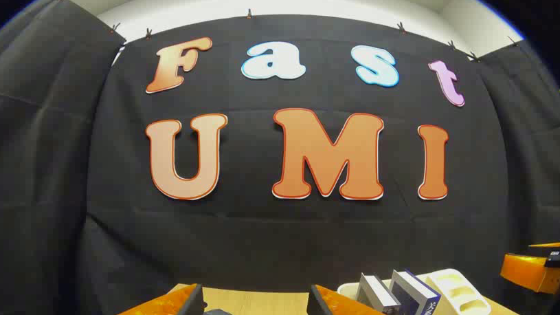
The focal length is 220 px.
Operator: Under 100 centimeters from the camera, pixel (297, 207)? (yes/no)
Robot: yes
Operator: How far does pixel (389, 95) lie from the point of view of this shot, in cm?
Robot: Approximately 71.8 centimeters.
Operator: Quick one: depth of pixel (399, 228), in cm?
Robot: 67.0 centimeters from the camera.
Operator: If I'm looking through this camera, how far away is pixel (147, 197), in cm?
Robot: Pixel (147, 197) sits about 68.0 centimeters away.
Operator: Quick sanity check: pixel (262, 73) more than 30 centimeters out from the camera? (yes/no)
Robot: yes
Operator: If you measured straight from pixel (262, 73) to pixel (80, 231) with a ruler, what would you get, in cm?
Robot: Somewhere around 101.6 centimeters.
